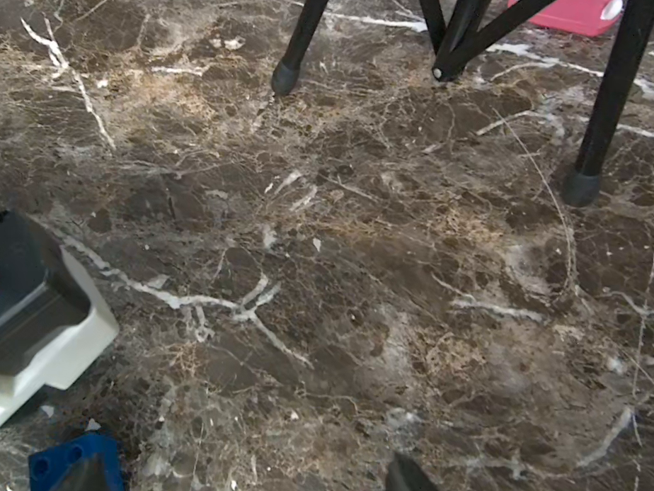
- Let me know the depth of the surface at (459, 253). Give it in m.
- roughly 0.314 meters
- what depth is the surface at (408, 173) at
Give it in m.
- roughly 0.334 meters
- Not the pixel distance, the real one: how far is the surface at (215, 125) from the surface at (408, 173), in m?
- roughly 0.139 meters
